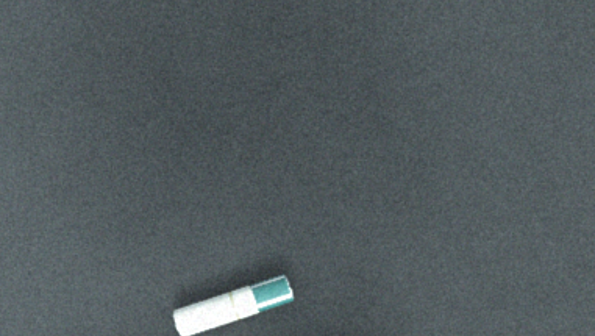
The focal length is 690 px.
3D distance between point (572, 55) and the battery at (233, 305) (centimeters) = 18.2
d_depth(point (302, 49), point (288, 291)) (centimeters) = 4.5
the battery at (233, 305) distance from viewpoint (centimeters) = 24.6
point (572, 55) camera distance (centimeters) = 28.9
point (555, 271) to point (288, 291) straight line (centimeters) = 10.6
